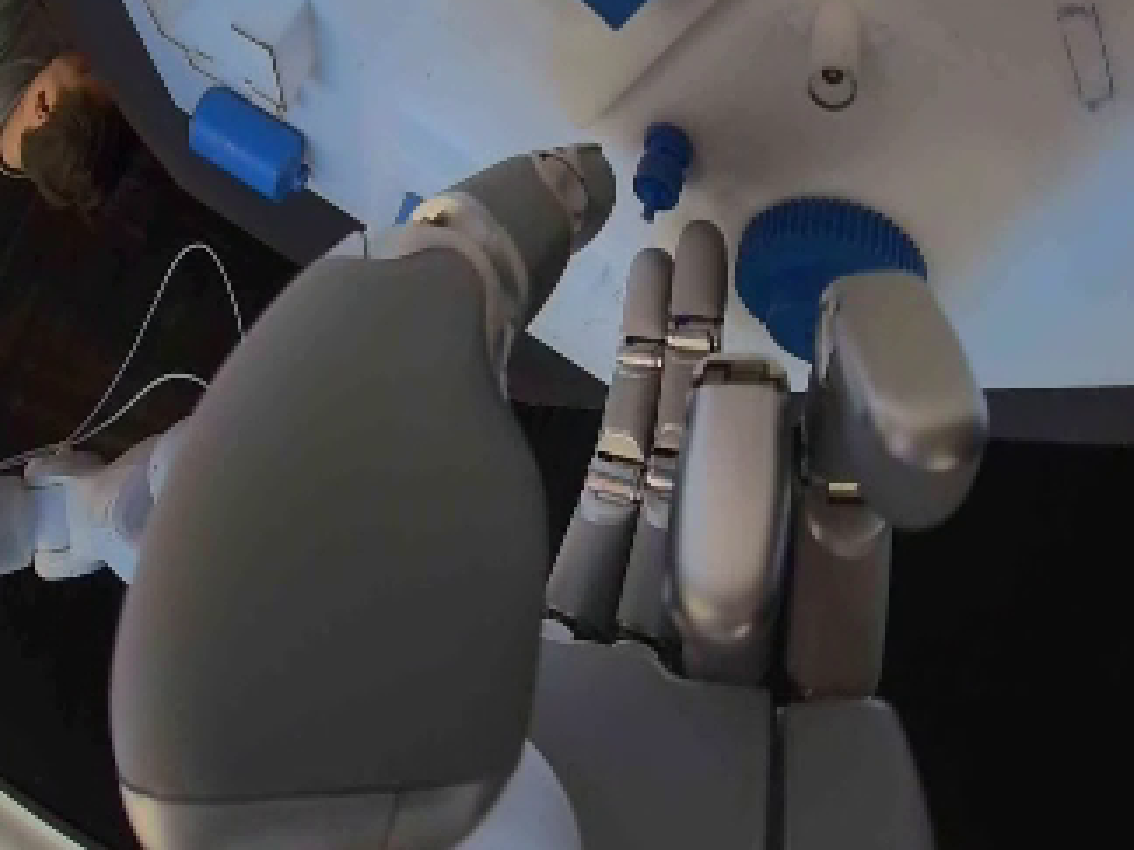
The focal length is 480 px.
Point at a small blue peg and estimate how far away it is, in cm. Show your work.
Position in the image: (663, 169)
Edges: (650, 219), (673, 128)
Size in pixels = √((673 - 650)² + (219 - 128)²) = 94 px
Real size ≈ 2.3 cm
Depth = focal length · real size / size in pixels = 480 · 2.3 / 94 = 11.7 cm
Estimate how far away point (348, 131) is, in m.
0.208
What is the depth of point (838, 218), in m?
0.116
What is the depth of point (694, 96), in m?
0.113
